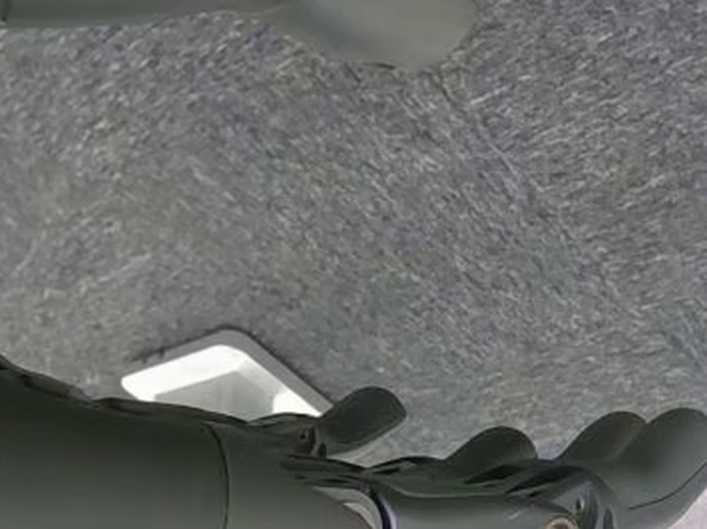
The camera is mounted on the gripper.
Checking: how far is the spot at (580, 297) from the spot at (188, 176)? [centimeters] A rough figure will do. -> 54 centimeters
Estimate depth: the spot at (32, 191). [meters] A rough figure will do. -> 1.24 meters
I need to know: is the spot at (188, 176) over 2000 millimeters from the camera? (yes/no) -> no
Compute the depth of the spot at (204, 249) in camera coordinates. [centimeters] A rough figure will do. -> 126 centimeters
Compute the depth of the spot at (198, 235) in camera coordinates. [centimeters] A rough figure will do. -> 123 centimeters
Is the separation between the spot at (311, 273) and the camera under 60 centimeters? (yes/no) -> no
